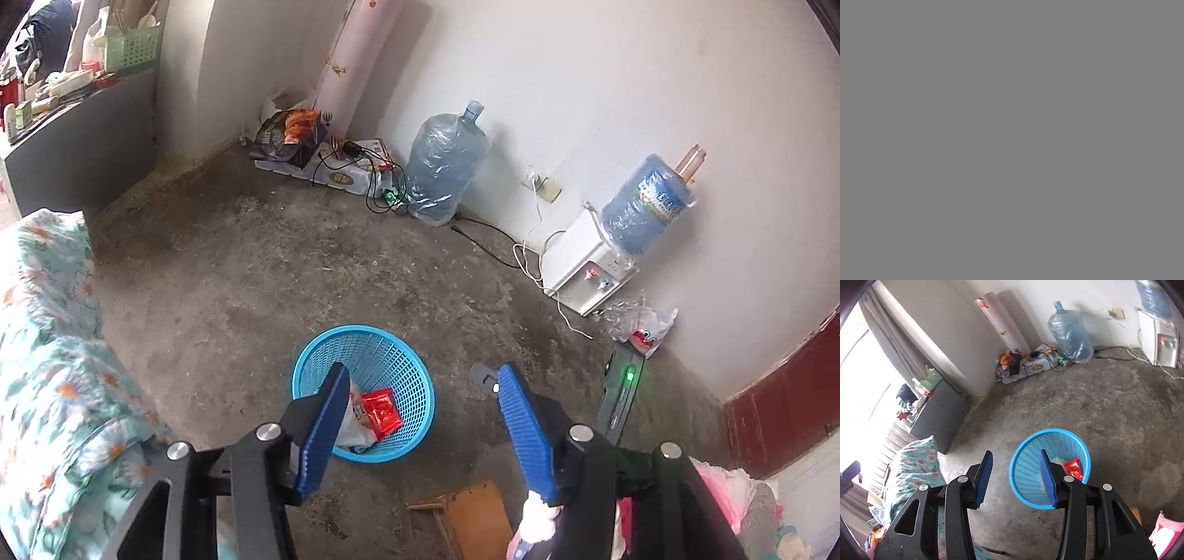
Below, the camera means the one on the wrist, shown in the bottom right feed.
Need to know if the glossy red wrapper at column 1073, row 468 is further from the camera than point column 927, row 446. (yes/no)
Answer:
No
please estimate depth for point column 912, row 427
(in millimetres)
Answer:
821 millimetres
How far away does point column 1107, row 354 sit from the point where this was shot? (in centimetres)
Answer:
74.5 centimetres
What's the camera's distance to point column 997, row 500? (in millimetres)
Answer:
586 millimetres
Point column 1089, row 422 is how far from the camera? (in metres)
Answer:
0.574 metres
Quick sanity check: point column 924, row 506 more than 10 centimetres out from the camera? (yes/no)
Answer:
No
